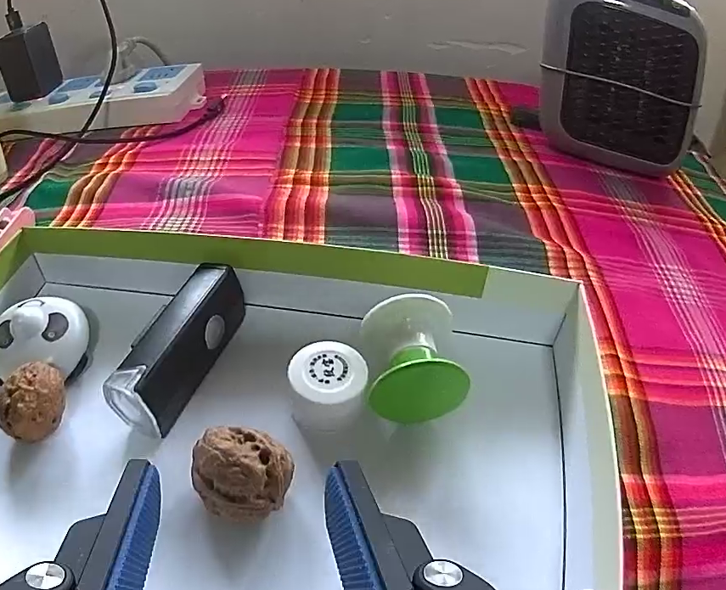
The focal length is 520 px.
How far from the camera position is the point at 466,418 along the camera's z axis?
0.595 ft

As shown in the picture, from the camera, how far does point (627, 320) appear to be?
0.225m

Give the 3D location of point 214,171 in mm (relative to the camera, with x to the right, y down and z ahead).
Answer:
(-88, -77, 306)

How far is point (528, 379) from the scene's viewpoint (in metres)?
0.195

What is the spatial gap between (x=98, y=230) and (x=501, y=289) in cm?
16.4

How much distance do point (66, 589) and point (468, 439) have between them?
14.0 cm

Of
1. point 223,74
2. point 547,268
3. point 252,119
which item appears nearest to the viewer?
point 547,268

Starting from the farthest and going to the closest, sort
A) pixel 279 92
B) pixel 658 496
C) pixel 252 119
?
pixel 279 92, pixel 252 119, pixel 658 496

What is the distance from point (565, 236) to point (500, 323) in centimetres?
10.0

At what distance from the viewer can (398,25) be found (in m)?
0.497

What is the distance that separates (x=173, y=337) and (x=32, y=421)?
58mm

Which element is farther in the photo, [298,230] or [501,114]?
[501,114]

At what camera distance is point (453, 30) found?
0.498 meters

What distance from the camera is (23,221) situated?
0.810ft

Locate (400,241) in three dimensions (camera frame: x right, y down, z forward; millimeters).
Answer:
(19, -26, 256)

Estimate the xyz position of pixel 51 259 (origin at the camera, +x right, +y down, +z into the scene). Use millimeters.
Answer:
(-143, -19, 211)

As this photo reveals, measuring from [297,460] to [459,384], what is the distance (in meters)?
0.059

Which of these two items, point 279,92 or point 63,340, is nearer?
point 63,340

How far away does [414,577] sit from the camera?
0.255 feet

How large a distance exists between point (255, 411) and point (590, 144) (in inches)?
11.41

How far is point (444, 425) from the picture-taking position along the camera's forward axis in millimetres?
179

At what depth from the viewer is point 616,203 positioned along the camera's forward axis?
30.7 cm

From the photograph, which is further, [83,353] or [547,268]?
[547,268]
